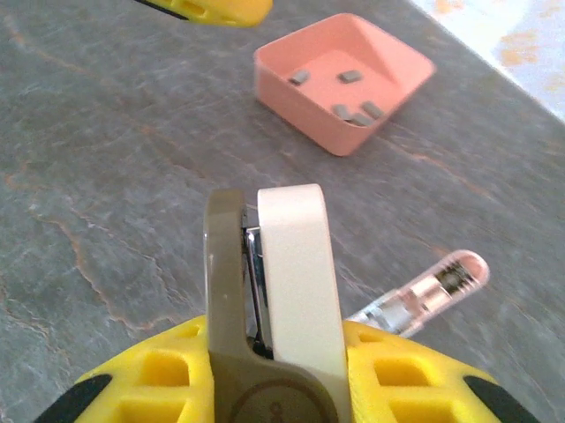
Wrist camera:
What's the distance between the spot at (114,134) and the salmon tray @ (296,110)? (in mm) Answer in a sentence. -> The direct distance between the spot at (114,134) and the salmon tray @ (296,110) works out to 156 millimeters.
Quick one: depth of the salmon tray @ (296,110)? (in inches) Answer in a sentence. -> The salmon tray @ (296,110) appears at a camera distance of 12.4 inches.
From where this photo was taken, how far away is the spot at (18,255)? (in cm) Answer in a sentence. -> From where the picture was taken, the spot at (18,255) is about 21.0 centimeters away.
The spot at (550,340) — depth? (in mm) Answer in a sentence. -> Along the camera's viewing axis, the spot at (550,340) is 263 millimeters out.
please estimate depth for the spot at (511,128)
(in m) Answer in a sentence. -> The spot at (511,128) appears at a camera distance of 0.430 meters.
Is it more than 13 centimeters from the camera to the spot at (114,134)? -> yes
